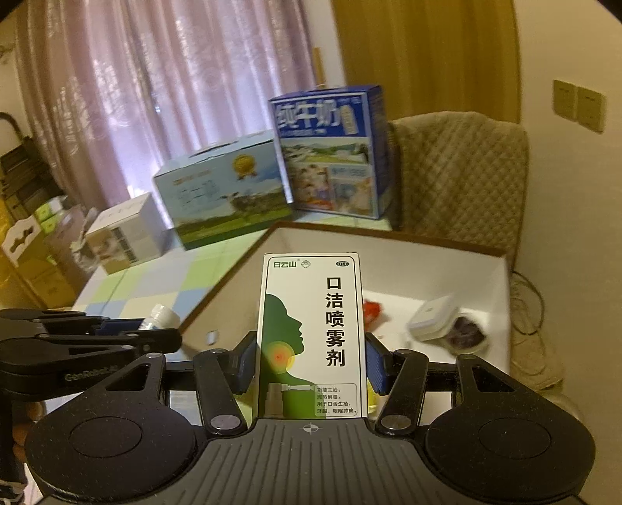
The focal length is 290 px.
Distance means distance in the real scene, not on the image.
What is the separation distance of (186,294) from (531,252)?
93.1 cm

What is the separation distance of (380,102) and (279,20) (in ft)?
3.35

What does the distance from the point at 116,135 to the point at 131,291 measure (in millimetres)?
1290

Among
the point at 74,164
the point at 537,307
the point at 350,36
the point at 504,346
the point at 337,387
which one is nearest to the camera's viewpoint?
the point at 337,387

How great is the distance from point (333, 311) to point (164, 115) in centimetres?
161.2

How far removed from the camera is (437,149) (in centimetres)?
61.1

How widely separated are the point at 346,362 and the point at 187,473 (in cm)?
9.2

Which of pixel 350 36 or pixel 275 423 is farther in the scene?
pixel 350 36

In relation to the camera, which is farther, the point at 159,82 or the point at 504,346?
the point at 159,82

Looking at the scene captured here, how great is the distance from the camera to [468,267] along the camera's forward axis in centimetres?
34.3

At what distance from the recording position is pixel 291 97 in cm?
51.8

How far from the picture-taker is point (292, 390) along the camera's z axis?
0.12 metres

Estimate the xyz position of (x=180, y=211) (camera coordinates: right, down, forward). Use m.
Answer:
(-0.290, -0.129, 0.598)

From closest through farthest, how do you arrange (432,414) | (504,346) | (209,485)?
(209,485) < (504,346) < (432,414)

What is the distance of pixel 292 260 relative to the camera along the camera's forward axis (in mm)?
150

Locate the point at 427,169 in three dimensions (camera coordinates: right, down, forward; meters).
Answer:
(0.284, -0.241, 0.638)

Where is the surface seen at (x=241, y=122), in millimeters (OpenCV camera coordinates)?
(-359, -775, 1369)

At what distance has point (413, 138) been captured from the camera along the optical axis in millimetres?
588

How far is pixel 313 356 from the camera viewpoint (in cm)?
12.5

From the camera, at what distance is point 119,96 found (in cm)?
114.0

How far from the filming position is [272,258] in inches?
5.97

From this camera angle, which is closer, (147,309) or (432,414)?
(432,414)

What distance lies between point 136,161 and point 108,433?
5.888ft
